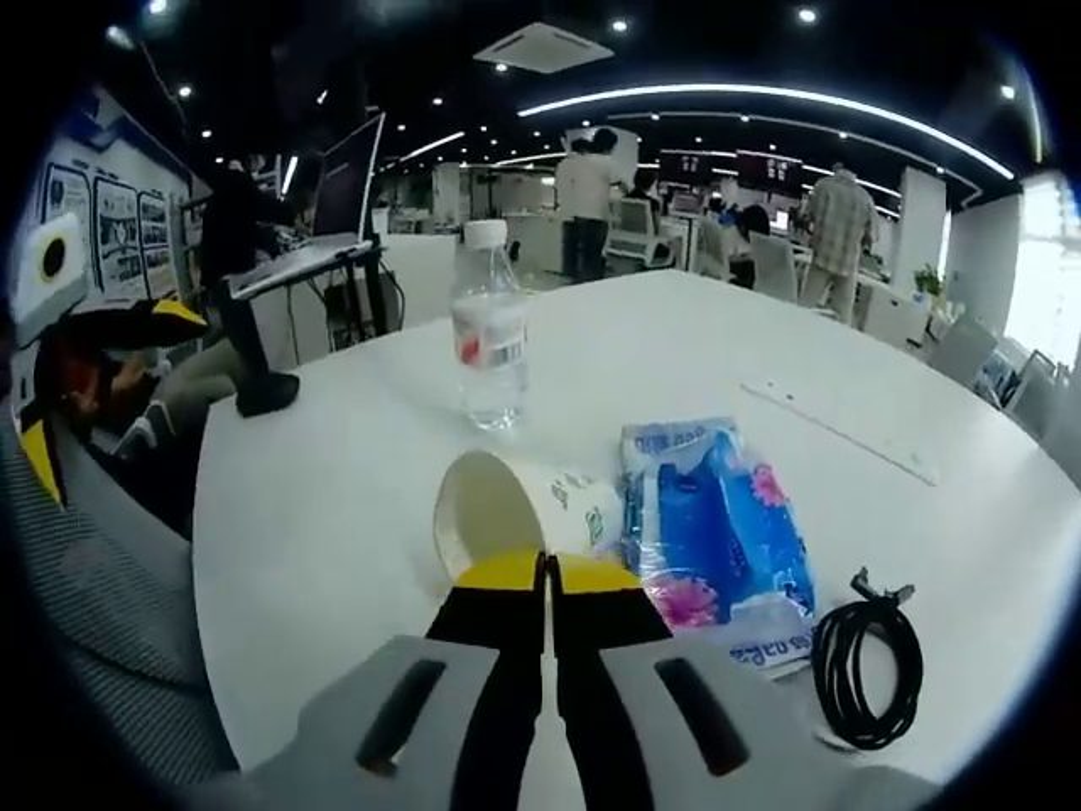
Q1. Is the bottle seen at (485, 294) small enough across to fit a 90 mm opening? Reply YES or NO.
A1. YES

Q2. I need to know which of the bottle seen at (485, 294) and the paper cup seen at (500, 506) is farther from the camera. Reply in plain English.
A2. The bottle is deeper.

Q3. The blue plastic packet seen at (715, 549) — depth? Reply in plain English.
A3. The blue plastic packet seen at (715, 549) sits about 162 mm away.

